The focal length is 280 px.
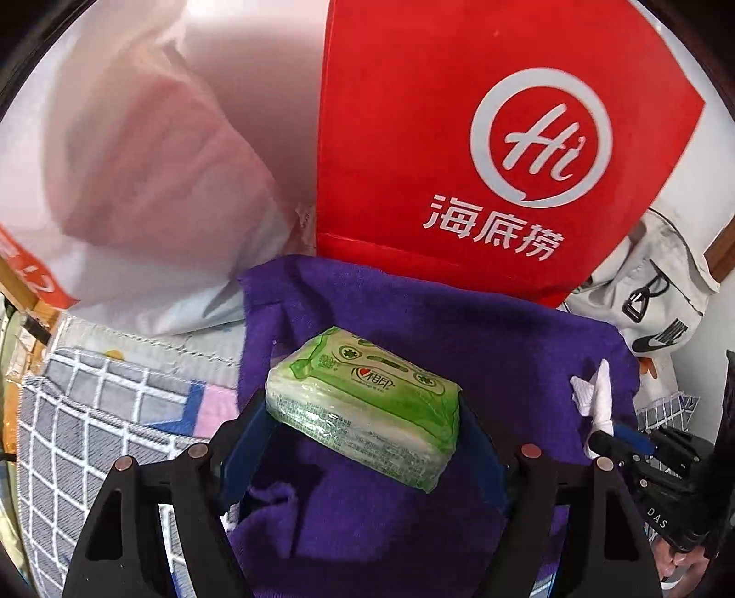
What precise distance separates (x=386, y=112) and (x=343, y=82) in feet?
0.081

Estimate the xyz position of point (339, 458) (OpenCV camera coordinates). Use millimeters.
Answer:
(-14, 84, 157)

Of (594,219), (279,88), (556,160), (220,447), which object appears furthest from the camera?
(279,88)

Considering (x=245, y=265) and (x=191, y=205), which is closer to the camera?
(x=191, y=205)

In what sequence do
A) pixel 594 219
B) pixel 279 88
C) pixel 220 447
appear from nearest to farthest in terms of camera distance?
pixel 220 447, pixel 594 219, pixel 279 88

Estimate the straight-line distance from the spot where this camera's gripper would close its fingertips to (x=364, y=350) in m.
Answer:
0.027

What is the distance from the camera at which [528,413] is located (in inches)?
7.43

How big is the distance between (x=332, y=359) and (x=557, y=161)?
150 millimetres

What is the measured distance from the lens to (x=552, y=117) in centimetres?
8.4

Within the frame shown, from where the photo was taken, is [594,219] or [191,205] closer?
[191,205]

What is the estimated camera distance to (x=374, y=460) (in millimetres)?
91

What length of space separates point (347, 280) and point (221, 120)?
5.00 inches

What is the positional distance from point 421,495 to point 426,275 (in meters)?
0.150

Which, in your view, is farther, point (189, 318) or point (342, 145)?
point (189, 318)

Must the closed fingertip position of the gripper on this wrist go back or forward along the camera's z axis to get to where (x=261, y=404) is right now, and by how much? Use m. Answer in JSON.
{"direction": "back", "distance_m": 0.033}

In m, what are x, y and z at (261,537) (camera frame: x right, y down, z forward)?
(-0.051, 0.109, 0.104)

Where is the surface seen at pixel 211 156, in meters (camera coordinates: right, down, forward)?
(-0.073, -0.078, 0.105)

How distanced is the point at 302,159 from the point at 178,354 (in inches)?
7.60

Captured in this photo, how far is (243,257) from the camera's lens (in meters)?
0.157

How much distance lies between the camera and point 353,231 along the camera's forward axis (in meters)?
0.176

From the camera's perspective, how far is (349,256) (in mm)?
193

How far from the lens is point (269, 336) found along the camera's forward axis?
156mm

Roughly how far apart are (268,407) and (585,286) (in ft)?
0.986

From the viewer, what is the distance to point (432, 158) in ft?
0.398

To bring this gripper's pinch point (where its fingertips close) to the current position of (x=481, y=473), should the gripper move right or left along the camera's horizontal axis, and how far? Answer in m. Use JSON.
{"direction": "right", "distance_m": 0.040}

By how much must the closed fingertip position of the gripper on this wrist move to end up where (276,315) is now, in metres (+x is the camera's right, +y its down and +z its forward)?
(-0.051, -0.037, 0.032)

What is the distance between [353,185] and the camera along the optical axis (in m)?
0.144
